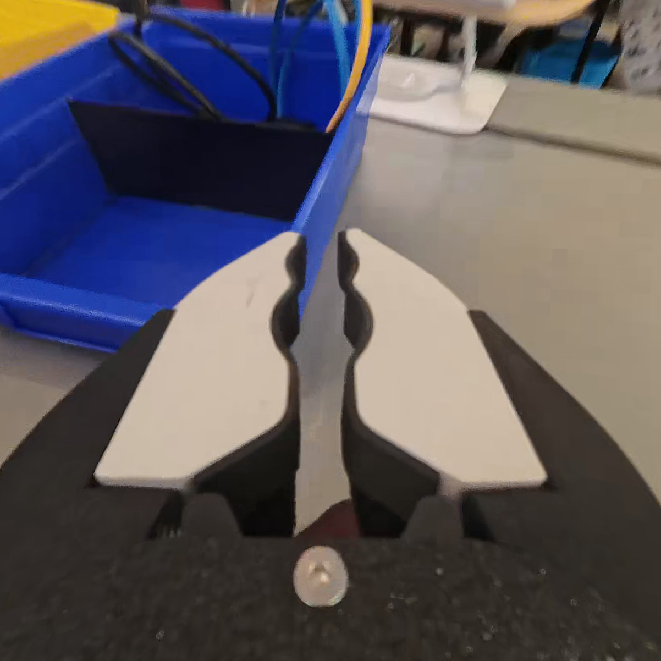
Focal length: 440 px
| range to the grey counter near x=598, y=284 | 0.294 m |
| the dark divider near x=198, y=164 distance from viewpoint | 0.297 m |
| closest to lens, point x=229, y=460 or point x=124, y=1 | Point x=229, y=460 |
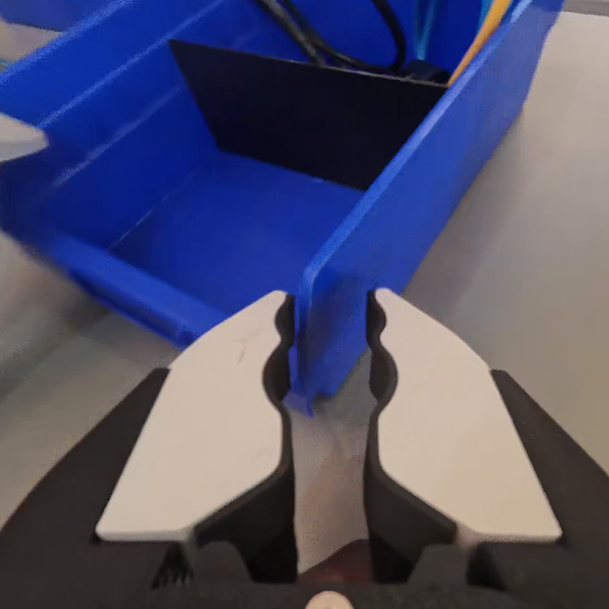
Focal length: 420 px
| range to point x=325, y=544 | 0.162 m |
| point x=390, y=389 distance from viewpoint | 0.088 m |
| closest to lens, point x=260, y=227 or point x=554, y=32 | Point x=260, y=227 |
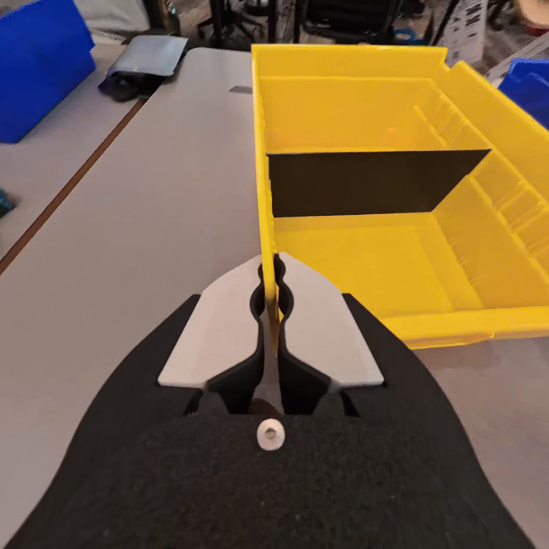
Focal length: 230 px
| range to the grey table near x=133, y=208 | 0.260 m |
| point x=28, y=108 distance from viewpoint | 0.336 m |
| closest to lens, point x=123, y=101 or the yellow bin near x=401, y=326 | The yellow bin near x=401, y=326 |
